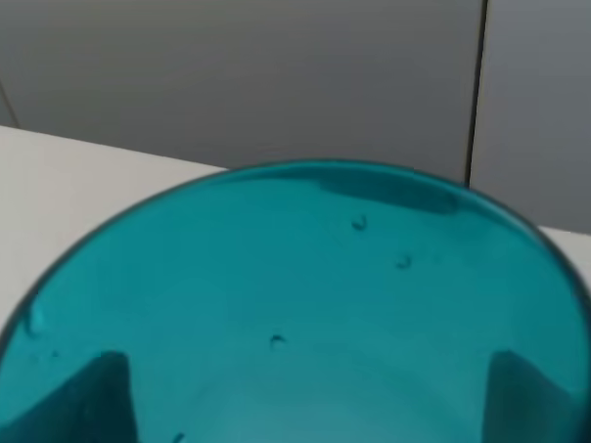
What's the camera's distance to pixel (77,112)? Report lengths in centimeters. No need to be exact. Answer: 50 cm from the camera.
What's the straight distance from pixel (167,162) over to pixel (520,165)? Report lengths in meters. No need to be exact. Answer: About 0.23 m, straight-line.
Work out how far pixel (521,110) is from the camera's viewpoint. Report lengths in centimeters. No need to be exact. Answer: Maybe 37 cm.
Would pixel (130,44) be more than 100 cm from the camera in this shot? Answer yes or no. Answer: no
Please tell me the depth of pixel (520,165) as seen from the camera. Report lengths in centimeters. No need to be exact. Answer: The camera is 39 cm from pixel (520,165).
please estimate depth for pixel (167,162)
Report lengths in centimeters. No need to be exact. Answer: Looks like 29 cm.
